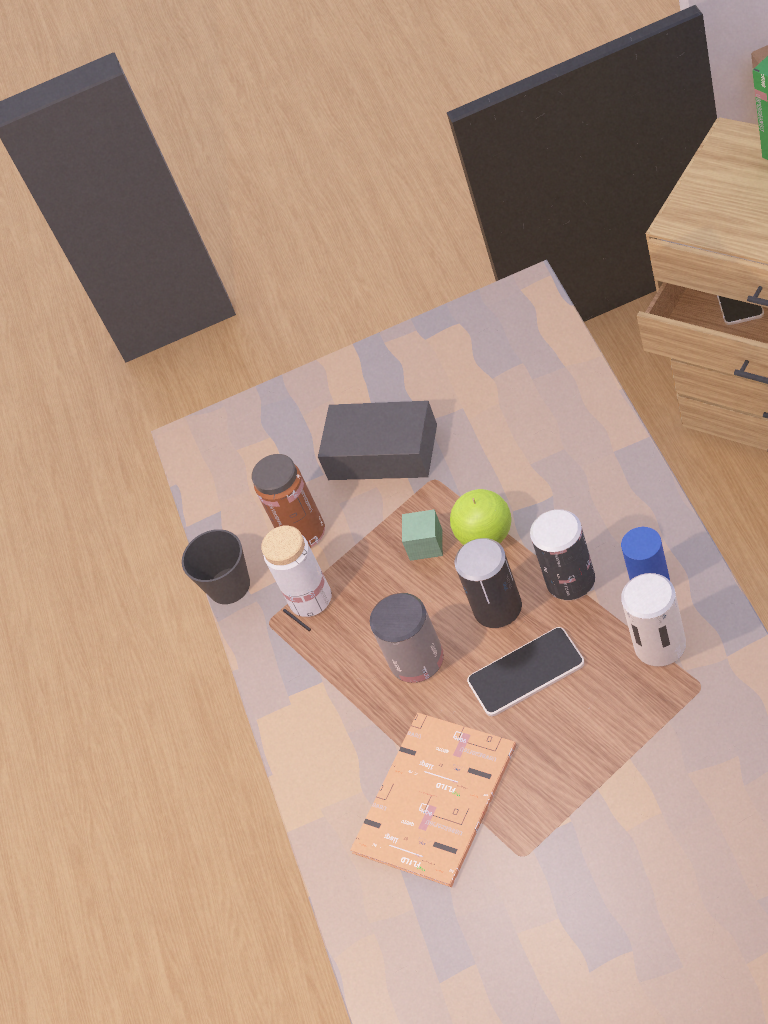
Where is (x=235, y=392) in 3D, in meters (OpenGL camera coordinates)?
(-0.333, 0.268, -4.026)

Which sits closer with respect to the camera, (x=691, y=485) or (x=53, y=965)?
(x=53, y=965)

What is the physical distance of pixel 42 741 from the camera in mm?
3596

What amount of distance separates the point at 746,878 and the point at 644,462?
24.74 inches

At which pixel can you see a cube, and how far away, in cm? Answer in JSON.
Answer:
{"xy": [422, 535], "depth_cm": 242.5}

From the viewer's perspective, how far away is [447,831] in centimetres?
219.7

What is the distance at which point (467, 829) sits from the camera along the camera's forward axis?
2.192 m

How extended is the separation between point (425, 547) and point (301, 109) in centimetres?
237.8

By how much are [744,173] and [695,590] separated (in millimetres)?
1204

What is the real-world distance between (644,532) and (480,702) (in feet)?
0.989

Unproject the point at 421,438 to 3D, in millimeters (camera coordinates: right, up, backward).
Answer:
(53, 103, -2512)

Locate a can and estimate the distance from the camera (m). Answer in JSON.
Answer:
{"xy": [654, 619], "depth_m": 2.177}

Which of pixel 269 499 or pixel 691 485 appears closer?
pixel 269 499

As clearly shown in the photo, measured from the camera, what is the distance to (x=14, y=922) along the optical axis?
3.368 meters

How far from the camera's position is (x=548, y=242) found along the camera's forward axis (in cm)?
367.6

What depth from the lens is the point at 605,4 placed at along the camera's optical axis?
14.726 feet

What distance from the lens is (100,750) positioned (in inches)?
139.68

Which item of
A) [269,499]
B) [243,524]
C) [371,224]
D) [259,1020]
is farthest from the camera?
[371,224]

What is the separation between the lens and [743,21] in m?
3.728
